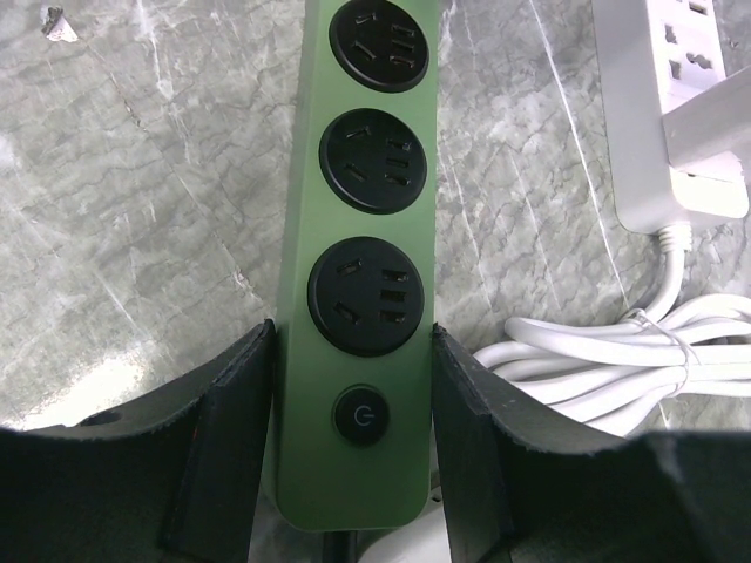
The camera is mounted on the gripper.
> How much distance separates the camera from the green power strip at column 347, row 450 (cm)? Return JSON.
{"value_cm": 12.5}
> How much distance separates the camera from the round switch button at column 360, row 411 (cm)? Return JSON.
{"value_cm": 12.6}
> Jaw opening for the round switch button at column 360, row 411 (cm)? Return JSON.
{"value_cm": 1.5}
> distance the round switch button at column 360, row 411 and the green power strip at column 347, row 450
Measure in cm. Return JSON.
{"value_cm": 1.1}
